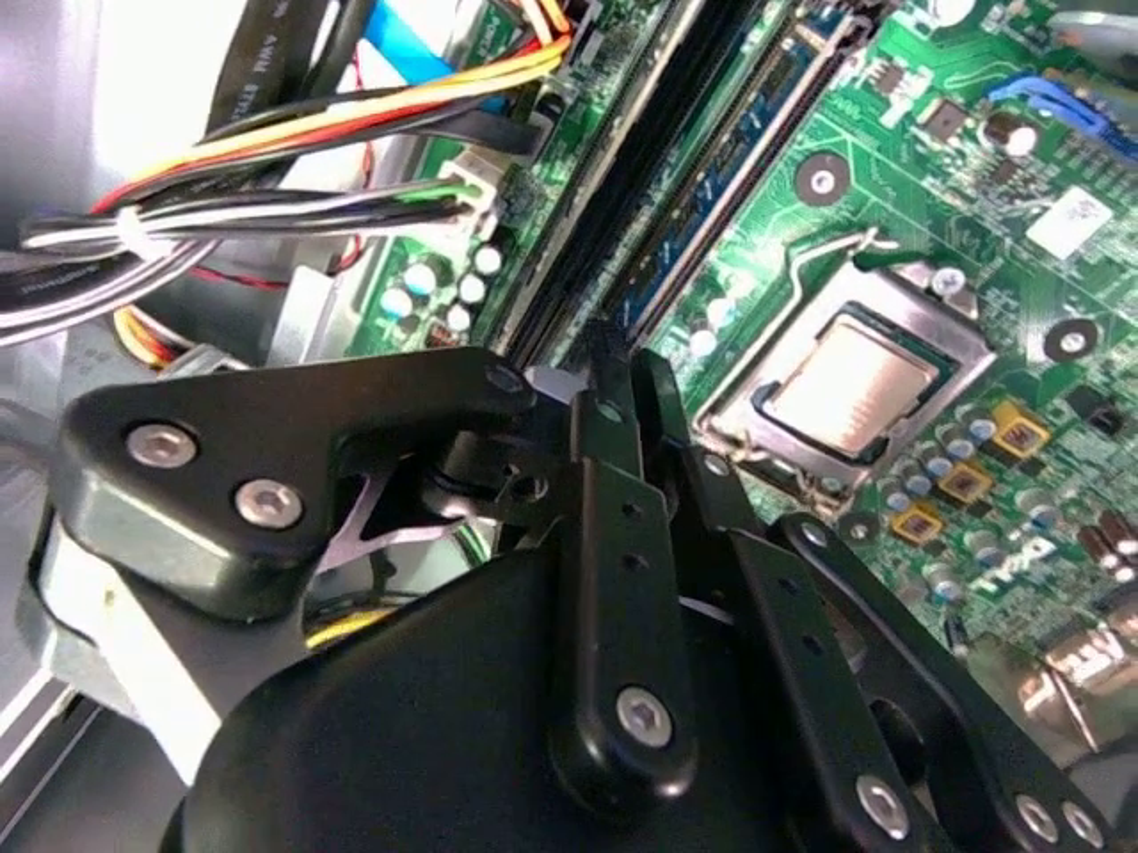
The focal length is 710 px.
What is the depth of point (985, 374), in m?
0.175
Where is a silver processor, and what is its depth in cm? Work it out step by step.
Location: (863, 381)
Edges: (811, 438), (893, 342)
Apparent size = √((893 − 811)² + (438 − 342)²) = 126 px
Real size ≈ 3.2 cm
Depth = focal length × real size / apparent size = 710 × 3.2 / 126 = 18.0 cm
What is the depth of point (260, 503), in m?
0.073
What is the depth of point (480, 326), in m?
0.178
